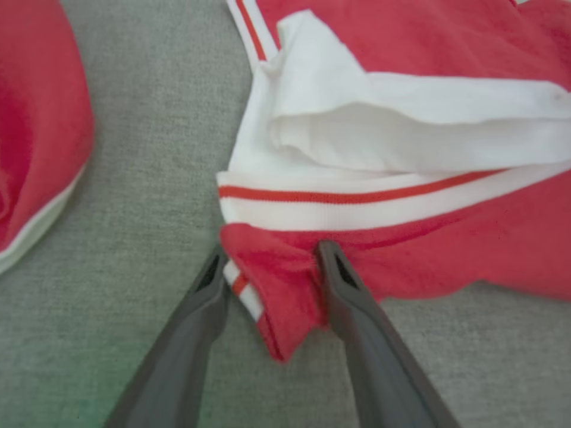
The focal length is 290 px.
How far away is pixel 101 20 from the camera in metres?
0.120

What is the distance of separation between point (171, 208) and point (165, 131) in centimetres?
3.1

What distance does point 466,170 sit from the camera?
11.6cm

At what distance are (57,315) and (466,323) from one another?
0.128m

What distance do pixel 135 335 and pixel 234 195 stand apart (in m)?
0.050

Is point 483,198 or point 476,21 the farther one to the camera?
point 476,21

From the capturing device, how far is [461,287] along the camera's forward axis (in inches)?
4.11

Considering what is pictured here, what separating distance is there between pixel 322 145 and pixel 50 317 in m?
0.098

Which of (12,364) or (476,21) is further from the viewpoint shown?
(476,21)

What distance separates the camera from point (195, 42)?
126mm

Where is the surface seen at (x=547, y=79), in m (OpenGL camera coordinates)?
(0.127, 0.066, -0.144)

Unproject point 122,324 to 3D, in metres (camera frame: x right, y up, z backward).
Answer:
(-0.046, -0.031, -0.081)

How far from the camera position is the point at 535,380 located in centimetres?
10.4

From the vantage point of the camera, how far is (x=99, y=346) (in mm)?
78

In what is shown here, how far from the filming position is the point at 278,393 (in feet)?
0.276

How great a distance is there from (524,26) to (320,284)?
17.9cm

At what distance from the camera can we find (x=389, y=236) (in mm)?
104

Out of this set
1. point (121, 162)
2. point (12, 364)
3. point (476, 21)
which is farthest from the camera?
point (476, 21)

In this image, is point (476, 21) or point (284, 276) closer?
point (284, 276)

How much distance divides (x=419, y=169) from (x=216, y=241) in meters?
0.079

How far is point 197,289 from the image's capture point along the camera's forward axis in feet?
0.259

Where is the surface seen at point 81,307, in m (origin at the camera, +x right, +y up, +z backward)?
(-0.058, -0.027, -0.080)

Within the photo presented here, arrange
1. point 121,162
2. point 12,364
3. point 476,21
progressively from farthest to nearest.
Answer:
point 476,21, point 121,162, point 12,364
